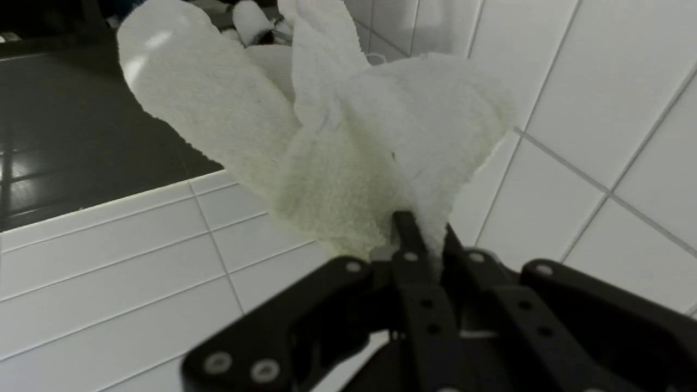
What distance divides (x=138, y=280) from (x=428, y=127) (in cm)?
42.1

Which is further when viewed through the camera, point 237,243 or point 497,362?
point 237,243

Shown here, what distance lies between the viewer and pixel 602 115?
0.247m

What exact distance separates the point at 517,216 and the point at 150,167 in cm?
45.7

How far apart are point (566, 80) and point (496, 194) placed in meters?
0.117

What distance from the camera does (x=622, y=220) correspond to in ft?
0.838

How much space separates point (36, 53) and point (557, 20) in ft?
1.537

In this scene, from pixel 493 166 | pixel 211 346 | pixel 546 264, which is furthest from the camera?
pixel 493 166

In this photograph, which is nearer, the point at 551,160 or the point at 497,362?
the point at 497,362

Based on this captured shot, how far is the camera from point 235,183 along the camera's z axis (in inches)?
22.95

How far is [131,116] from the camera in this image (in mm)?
481

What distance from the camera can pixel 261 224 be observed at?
52.8 centimetres

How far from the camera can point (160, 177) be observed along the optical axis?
55.1 cm

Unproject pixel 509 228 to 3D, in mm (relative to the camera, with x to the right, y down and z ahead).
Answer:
(141, 28, 350)

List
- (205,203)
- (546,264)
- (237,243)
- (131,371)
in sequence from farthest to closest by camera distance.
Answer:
1. (205,203)
2. (237,243)
3. (131,371)
4. (546,264)

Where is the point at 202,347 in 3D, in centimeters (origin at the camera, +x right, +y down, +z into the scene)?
(-3.2, 3.3, 8.7)

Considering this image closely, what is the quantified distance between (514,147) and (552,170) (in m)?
0.037

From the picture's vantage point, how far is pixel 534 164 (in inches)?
12.02

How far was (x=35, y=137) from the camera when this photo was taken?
0.442 m

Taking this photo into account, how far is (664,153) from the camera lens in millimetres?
222

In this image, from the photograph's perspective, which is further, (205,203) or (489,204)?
(205,203)

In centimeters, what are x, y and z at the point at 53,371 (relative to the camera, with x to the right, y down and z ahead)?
(-28.0, 16.6, 37.8)

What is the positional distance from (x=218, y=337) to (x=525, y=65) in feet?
0.922
